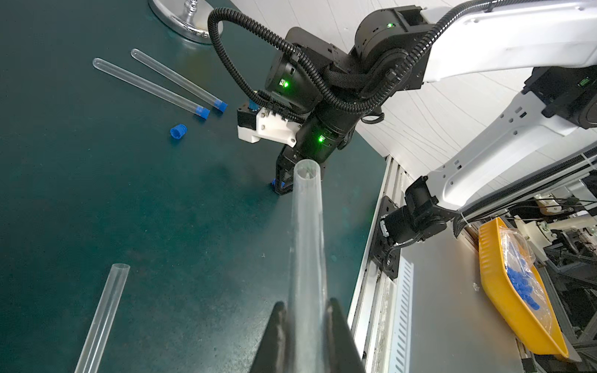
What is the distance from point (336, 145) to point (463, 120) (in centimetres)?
54.2

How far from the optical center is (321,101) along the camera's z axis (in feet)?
0.899

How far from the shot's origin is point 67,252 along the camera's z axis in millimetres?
241

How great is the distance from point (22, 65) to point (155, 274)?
28.7 cm

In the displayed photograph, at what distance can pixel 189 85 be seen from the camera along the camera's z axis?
43.4 cm

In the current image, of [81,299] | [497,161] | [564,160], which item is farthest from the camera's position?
[564,160]

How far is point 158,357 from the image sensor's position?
0.242 meters

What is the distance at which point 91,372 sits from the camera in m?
0.214

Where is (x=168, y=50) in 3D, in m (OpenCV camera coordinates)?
(-0.238, -0.235, 0.454)

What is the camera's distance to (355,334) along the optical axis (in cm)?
37.9

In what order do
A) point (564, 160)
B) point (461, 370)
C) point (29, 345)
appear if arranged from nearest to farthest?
1. point (29, 345)
2. point (461, 370)
3. point (564, 160)

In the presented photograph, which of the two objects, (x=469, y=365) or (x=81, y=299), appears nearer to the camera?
(x=81, y=299)

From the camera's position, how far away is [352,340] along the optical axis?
7.6 centimetres

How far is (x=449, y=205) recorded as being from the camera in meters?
0.425

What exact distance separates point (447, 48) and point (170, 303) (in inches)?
14.37

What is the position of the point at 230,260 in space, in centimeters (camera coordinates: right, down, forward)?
(-8.7, 8.8, 32.6)

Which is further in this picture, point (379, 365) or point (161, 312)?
point (379, 365)

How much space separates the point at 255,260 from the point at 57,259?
0.200 metres

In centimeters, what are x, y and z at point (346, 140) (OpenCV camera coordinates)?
(6.2, -5.6, 32.1)

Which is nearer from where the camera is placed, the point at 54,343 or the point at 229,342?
the point at 54,343

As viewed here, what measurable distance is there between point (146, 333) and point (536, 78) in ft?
1.695

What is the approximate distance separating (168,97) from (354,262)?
409 mm

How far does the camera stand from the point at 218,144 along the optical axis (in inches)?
16.17
